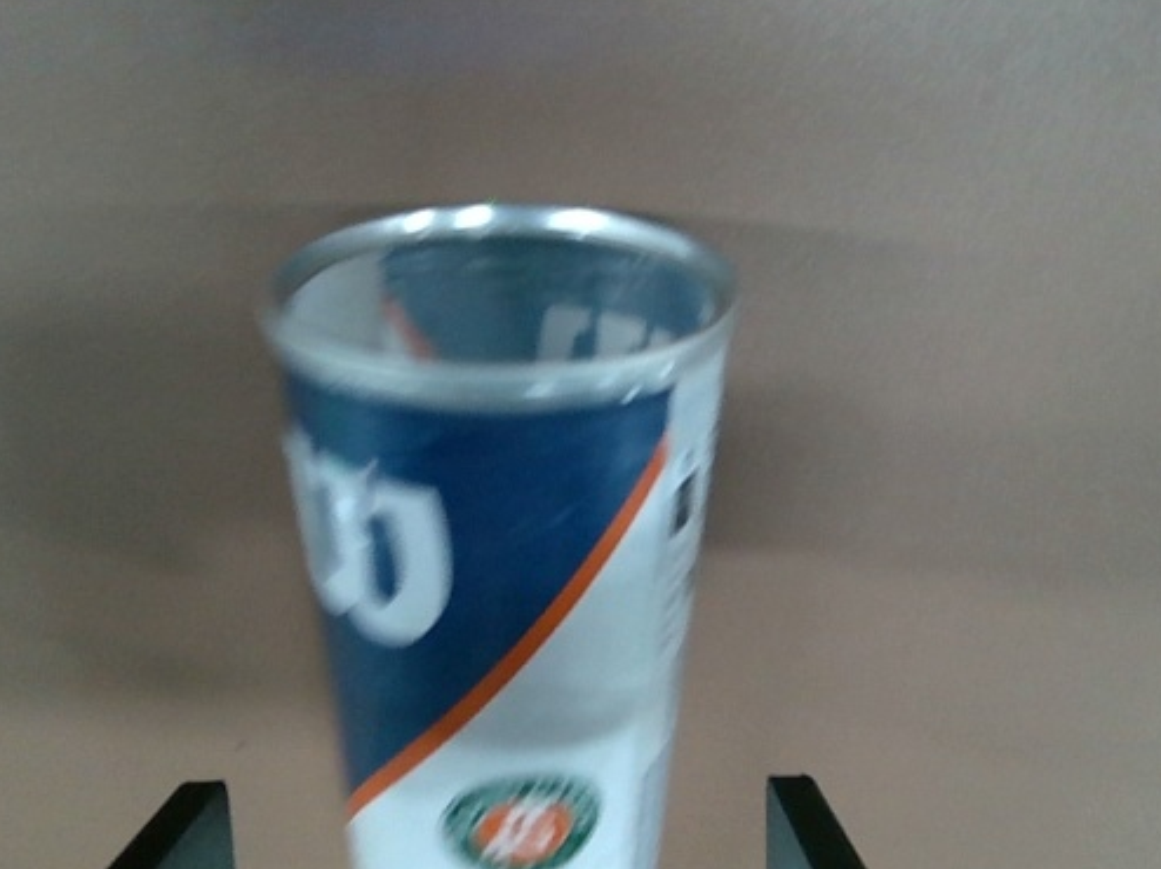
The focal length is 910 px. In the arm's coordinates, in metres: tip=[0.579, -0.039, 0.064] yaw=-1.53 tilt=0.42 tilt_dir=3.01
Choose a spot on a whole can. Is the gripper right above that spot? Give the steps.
Whole can: pixel (499, 710)
Where the gripper would land: (500, 792)
Offset right in the image ≈ 0.001 m
Offset up in the image ≈ 0.022 m
Image right, in the arm's axes = (cos(yaw), sin(yaw)) = (cos(-1.53), sin(-1.53)) = (0.041, -0.999)
Image up, in the arm's axes = (-sin(yaw), cos(yaw)) = (0.999, 0.041)
Move = offset right × image right + offset up × image up = 0.001 × (0.041, -0.999) + 0.022 × (0.999, 0.041) = (0.022, 0.000) m
Target = tip + move = (0.579, -0.039) + (0.022, 0.000) = (0.601, -0.039) m
Length of the move = √(0.022² + 0.000²) = 0.022 m
Lined up (within 0.02 m)? 0.022 ≥ 0.02, so no
